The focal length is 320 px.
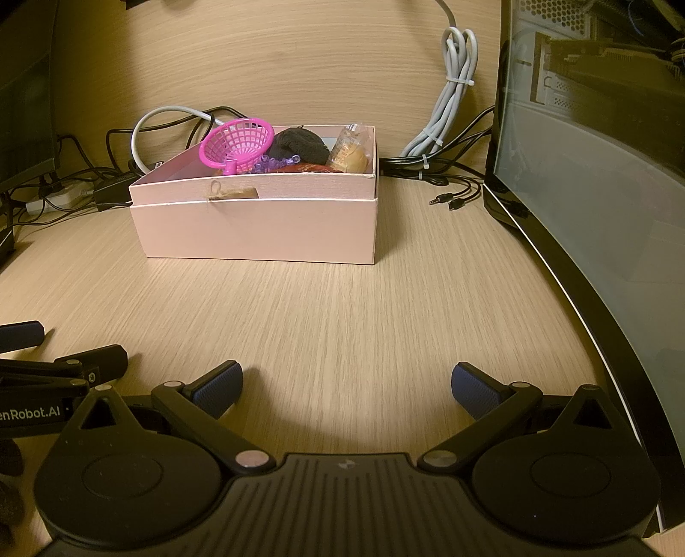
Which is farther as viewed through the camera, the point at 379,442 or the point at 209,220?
the point at 209,220

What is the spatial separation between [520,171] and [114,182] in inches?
18.99

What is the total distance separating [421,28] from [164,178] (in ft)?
1.076

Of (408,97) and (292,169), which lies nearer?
(292,169)

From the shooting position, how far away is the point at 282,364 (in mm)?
159

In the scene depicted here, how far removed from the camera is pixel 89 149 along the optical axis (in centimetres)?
37.9

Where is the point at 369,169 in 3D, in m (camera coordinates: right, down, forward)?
(0.024, -0.104, 0.267)

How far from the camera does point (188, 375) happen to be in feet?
0.497

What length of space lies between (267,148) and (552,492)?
313mm

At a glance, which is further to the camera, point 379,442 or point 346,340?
point 346,340

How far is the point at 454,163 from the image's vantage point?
1.160 ft

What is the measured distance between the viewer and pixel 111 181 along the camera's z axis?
343mm

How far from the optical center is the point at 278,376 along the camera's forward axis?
153mm

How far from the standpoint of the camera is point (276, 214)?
0.201 metres

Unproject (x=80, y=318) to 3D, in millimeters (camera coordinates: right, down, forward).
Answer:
(-200, 23, 182)

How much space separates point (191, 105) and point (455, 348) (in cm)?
43.0

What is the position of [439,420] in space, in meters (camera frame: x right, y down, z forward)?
(0.045, 0.060, 0.132)

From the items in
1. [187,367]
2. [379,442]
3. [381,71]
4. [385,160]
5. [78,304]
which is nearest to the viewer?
[379,442]

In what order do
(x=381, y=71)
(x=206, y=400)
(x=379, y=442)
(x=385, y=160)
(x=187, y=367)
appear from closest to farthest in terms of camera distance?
1. (x=206, y=400)
2. (x=379, y=442)
3. (x=187, y=367)
4. (x=381, y=71)
5. (x=385, y=160)

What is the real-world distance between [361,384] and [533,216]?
18.6cm

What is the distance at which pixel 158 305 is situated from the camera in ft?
0.637

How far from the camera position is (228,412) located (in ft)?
0.445

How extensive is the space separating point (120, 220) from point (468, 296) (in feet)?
1.238
